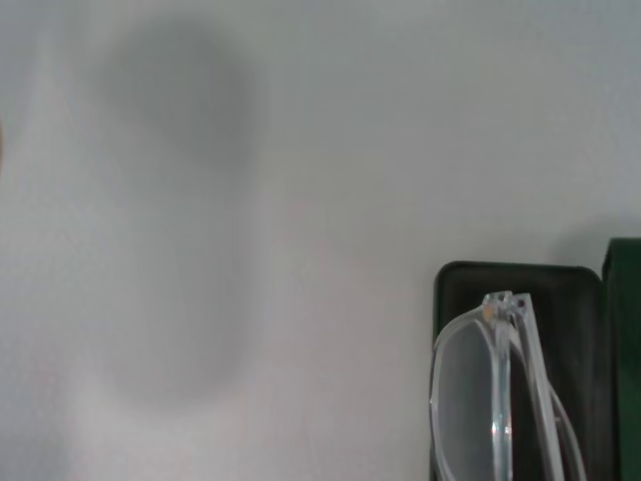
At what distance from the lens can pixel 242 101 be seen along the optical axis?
282 mm

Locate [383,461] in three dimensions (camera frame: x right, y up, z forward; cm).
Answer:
(2.3, -8.9, 24.7)

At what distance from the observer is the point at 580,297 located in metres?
0.23

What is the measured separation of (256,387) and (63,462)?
0.276 feet

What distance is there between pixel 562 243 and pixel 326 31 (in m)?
0.14

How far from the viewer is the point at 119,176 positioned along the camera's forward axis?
277 millimetres

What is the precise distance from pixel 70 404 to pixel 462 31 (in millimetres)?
240

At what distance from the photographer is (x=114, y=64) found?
28.8 centimetres

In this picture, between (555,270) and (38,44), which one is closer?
(555,270)

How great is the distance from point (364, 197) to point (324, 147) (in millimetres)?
30

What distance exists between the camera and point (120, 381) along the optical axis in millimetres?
258

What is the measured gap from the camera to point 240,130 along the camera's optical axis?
279 millimetres

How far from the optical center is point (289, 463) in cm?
24.8

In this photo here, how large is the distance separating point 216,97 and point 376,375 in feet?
0.48

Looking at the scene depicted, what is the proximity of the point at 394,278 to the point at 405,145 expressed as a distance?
0.199ft

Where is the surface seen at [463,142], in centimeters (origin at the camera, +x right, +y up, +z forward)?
(6.1, 4.5, 27.4)

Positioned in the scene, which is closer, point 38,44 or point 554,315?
point 554,315

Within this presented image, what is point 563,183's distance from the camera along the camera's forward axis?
0.877ft

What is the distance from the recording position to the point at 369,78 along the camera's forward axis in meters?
0.28

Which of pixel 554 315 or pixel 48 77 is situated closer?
pixel 554 315

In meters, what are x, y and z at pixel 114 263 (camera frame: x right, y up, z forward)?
(-0.094, -0.009, 0.268)
